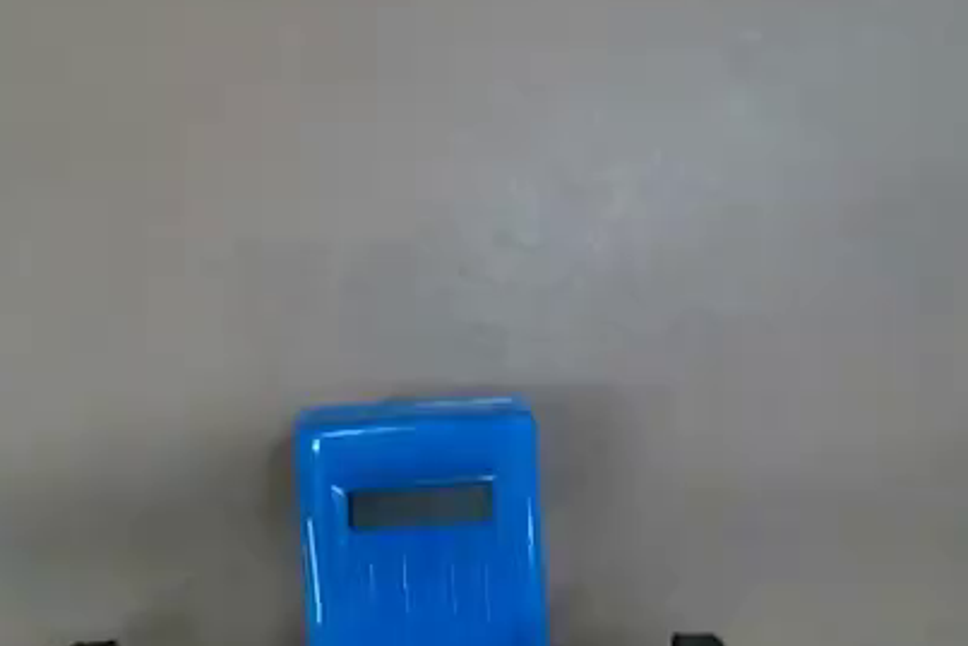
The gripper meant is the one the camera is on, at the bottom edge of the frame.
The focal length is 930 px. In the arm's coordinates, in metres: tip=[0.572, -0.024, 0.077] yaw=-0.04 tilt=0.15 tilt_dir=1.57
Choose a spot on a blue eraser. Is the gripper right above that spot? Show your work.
Blue eraser: pixel (414, 603)
Spot straight below the gripper: (418, 586)
Gap right in the image ≈ -0.001 m
Gap up in the image ≈ -0.004 m
Image right, in the arm's axes = (cos(yaw), sin(yaw)) = (cos(-0.04), sin(-0.04)) = (0.999, -0.040)
Image up, in the arm's axes = (-sin(yaw), cos(yaw)) = (0.040, 0.999)
Move = gap right × image right + gap up × image up = -0.001 × (0.999, -0.040) + (-0.004) × (0.040, 0.999) = (-0.001, -0.004) m
New position = tip + move = (0.572, -0.024) + (-0.001, -0.004) = (0.571, -0.028) m
Distance to move = √((-0.001)² + (-0.004)²) = 0.004 m
Lined up (within 0.02 m)? 0.004 < 0.02, so yes
